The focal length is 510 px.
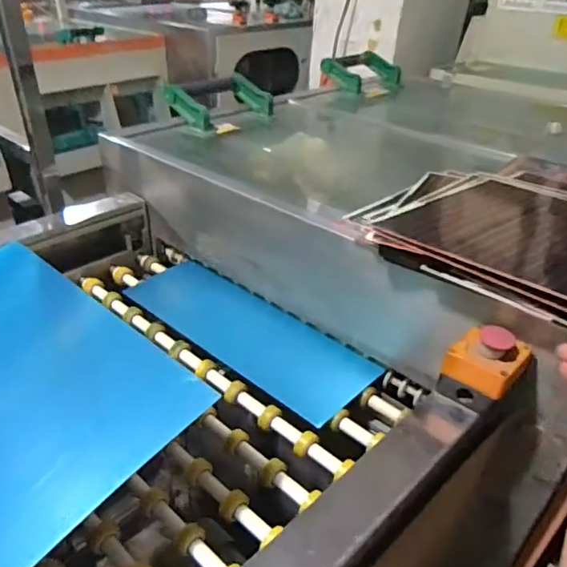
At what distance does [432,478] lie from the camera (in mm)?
524

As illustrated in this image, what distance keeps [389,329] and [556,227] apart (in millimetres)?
314

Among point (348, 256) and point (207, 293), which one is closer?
point (348, 256)

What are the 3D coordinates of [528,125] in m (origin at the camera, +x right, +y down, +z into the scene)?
(0.839, -0.530, 1.889)

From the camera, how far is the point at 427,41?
6.903 feet

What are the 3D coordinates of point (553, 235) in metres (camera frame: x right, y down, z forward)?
(0.415, -0.068, 0.828)

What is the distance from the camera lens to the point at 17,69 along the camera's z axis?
96.0cm

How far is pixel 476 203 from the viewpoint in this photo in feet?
2.940

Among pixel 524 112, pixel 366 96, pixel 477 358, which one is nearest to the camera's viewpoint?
pixel 477 358

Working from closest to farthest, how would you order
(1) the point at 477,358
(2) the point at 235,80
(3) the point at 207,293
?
1. (1) the point at 477,358
2. (3) the point at 207,293
3. (2) the point at 235,80

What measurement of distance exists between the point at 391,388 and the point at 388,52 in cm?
164.8

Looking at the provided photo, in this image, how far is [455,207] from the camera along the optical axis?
35.93 inches

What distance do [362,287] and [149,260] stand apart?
1.598 ft

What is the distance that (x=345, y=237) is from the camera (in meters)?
0.741

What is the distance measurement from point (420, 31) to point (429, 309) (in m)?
1.722

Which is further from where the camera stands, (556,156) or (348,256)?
(556,156)

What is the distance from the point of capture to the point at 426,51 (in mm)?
2124

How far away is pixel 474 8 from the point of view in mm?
2222

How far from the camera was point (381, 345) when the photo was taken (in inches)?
30.44

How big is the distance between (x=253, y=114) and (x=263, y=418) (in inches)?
32.10

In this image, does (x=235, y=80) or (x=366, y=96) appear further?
(x=366, y=96)

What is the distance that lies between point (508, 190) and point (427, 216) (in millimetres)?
135

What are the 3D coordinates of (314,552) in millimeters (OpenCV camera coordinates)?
(27, 240, 435)
